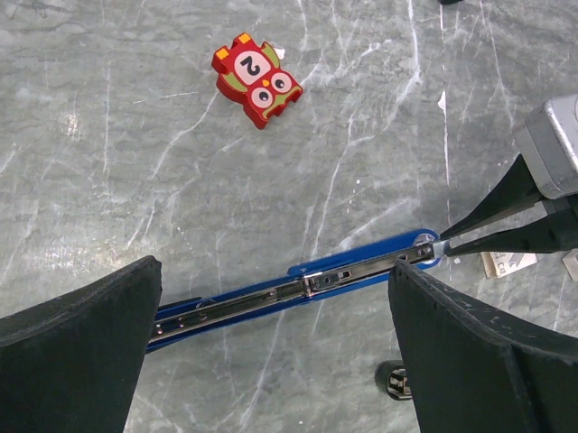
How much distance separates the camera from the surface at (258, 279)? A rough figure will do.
Approximately 32 centimetres.
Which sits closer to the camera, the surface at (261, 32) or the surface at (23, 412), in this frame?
The surface at (23, 412).
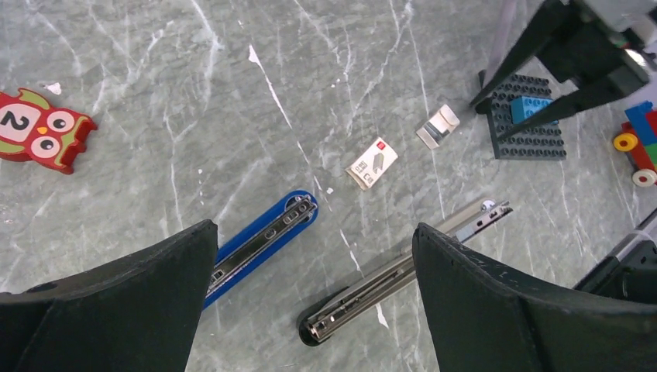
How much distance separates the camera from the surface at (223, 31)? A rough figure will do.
Approximately 35 centimetres.
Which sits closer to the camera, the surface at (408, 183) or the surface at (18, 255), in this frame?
The surface at (18, 255).
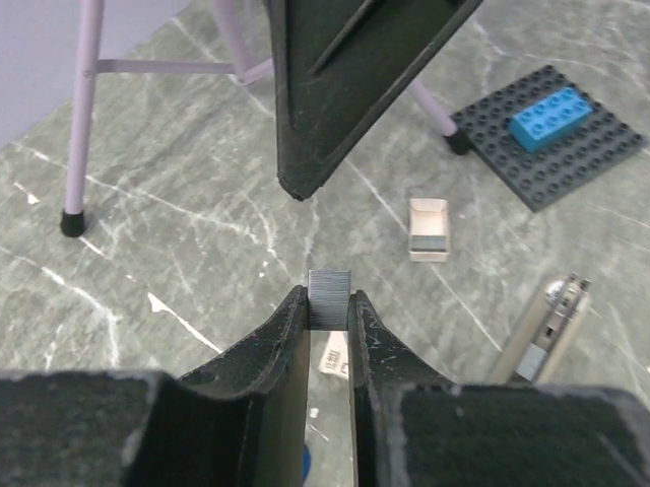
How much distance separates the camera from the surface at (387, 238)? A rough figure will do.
Approximately 38 centimetres.
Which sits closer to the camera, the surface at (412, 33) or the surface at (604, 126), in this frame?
The surface at (412, 33).
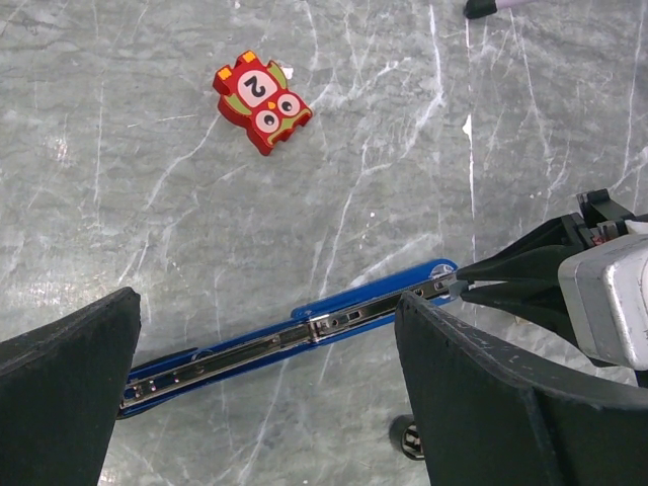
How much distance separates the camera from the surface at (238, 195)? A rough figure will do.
Approximately 33 centimetres.
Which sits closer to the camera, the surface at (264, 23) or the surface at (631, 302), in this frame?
The surface at (631, 302).
